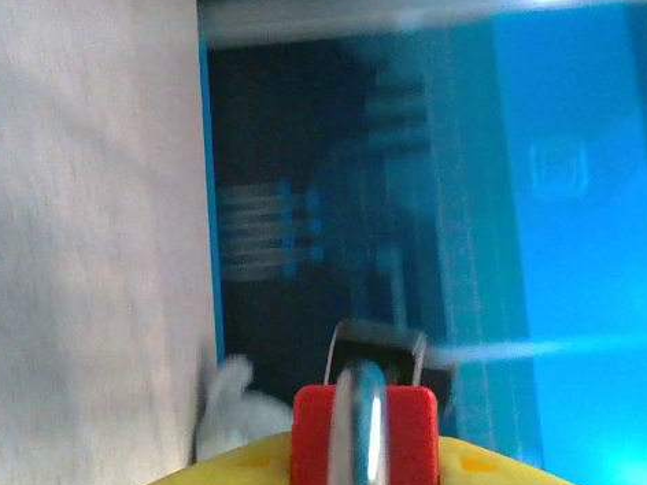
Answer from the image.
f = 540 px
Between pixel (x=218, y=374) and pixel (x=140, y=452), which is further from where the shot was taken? pixel (x=218, y=374)
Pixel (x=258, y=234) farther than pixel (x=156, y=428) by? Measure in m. 0.291
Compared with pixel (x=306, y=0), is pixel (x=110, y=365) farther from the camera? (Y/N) N
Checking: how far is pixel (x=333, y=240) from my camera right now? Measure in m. 0.744
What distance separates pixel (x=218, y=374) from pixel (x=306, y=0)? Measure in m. 0.525
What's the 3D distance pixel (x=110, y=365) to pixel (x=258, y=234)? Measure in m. 0.377
